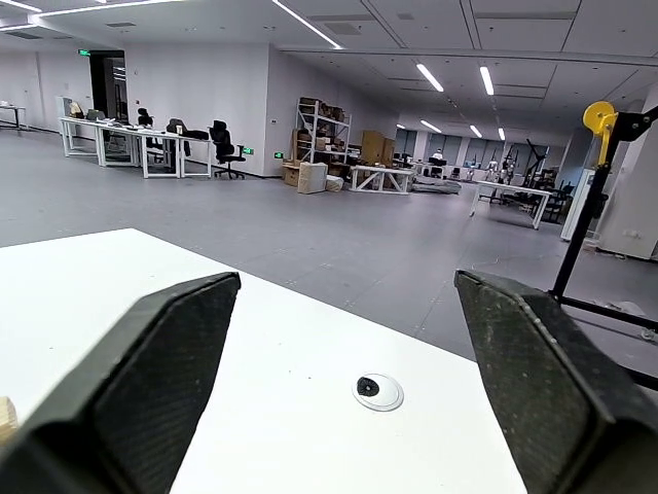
Which of the two, the spot at pixel (41,395) or the spot at pixel (408,342), is further from the camera?
the spot at pixel (408,342)

the camera and the spot at pixel (186,323) more than 10 centimeters apart?
no

Distance, the spot at pixel (41,395) to the spot at pixel (425,350)? Round it.
42 centimeters

How far would I have to move to get from the spot at pixel (408,342) to the spot at pixel (186,323) in a straight line? Round it.
42 centimeters

What depth would a depth sensor at the camera report for the spot at pixel (425,350)? Round it.
44 centimeters

